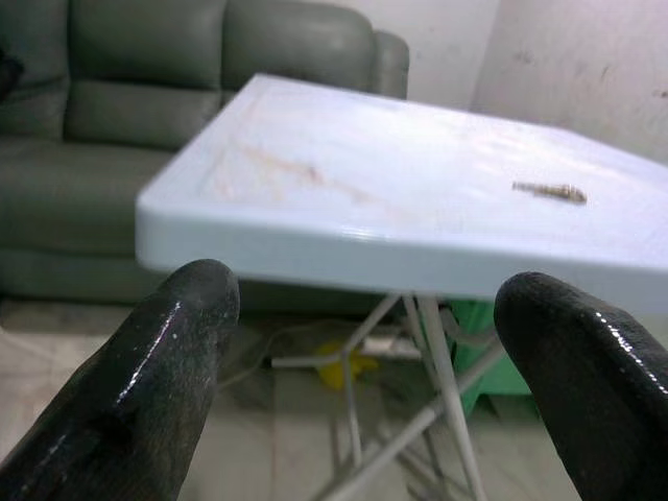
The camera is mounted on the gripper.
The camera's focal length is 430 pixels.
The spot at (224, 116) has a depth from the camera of 53.3 centimeters.
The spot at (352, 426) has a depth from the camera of 83.4 centimeters.
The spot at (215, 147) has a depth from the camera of 40.6 centimeters.
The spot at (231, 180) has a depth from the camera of 33.6 centimeters.
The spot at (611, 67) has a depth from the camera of 112.1 centimeters.
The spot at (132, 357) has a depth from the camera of 6.1 centimeters.
